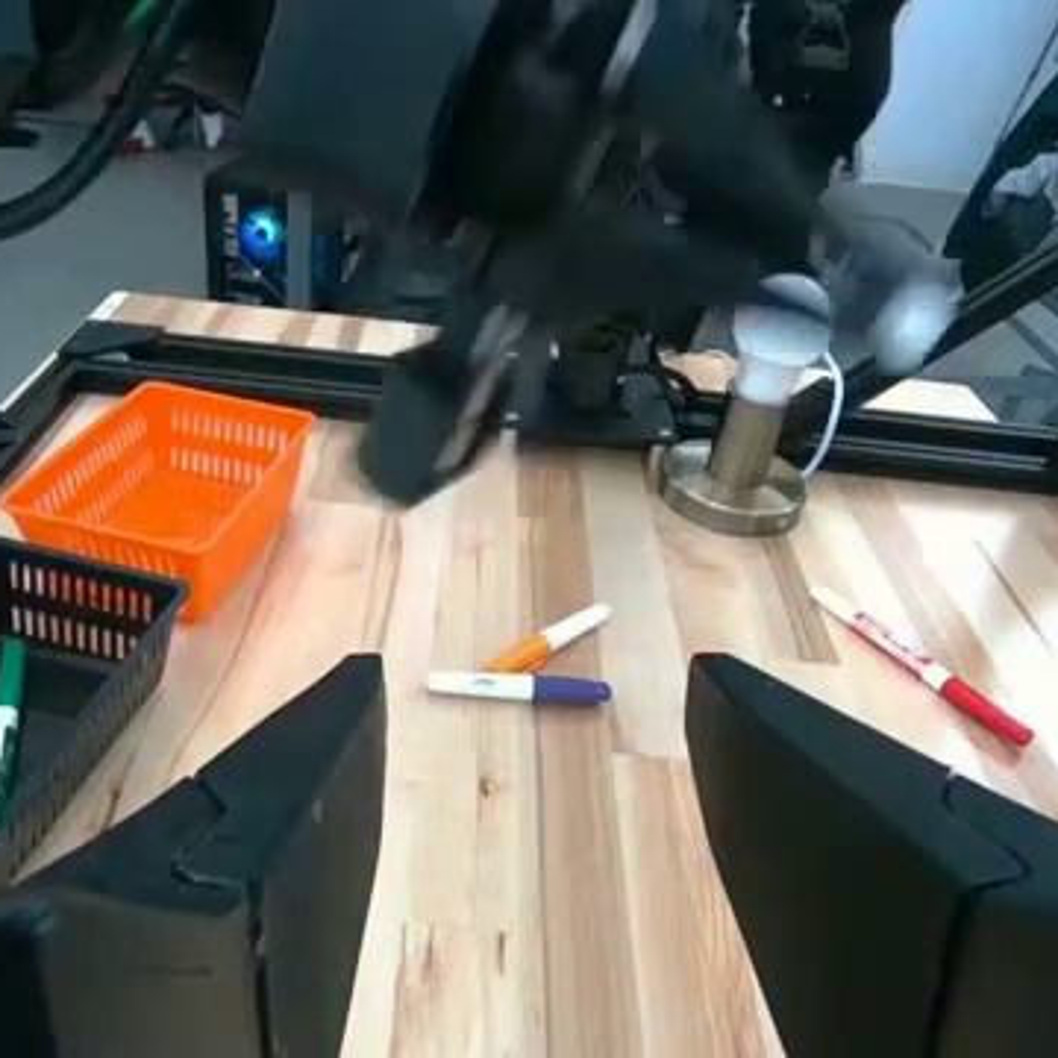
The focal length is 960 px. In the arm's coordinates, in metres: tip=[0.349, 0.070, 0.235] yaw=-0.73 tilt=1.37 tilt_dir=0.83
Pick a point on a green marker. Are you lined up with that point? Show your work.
Green marker: pixel (4, 718)
Where the gripper would land if lowered vertically: below the image
Error right in the image ~ -0.201 m
Error up in the image ~ 0.227 m
Image right, in the arm's axes = (cos(yaw), sin(yaw)) = (cos(-0.73), sin(-0.73)) = (0.745, -0.667)
Image up, in the arm's axes = (-sin(yaw), cos(yaw)) = (0.667, 0.745)
Move = error right * image right + error up * image up = -0.201 * (0.745, -0.667) + 0.227 * (0.667, 0.745) = (0.002, 0.303) m
Goal = tip + move = (0.349, 0.070) + (0.002, 0.303) = (0.351, 0.373) m
Length of the move = sqrt(0.002**2 + 0.303**2) = 0.303 m
Lined up (within 0.02 m)? 0.303 >= 0.02, so no
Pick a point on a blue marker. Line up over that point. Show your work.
Blue marker: pixel (474, 686)
Where the gripper would land if lowered vertically: below the image
Error right in the image ~ 0.005 m
Error up in the image ~ 0.273 m
Image right, in the arm's axes = (cos(yaw), sin(yaw)) = (cos(-0.73), sin(-0.73)) = (0.745, -0.667)
Image up, in the arm's axes = (-sin(yaw), cos(yaw)) = (0.667, 0.745)
Move = error right * image right + error up * image up = 0.005 * (0.745, -0.667) + 0.273 * (0.667, 0.745) = (0.186, 0.200) m
Goal = tip + move = (0.349, 0.070) + (0.186, 0.200) = (0.535, 0.270) m
Length of the move = sqrt(0.186**2 + 0.200**2) = 0.273 m
Lined up before the move (within 0.02 m)? 0.273 >= 0.02, so no
